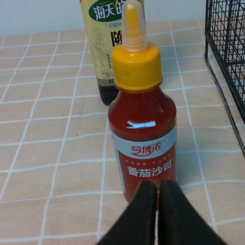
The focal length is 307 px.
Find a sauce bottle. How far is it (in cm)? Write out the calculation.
Position in the image: (143, 129)
Endpoints: (110, 105), (165, 94)
Apparent size = √((165 - 110)² + (105 - 94)²) = 56 px
Physical size ≈ 3.9 cm
Distance from the camera = focal length · physical size / apparent size = 307 · 3.9 / 56 = 21.4 cm
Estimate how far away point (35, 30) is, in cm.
54.9
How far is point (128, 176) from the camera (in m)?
0.234
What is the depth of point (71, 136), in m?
0.346
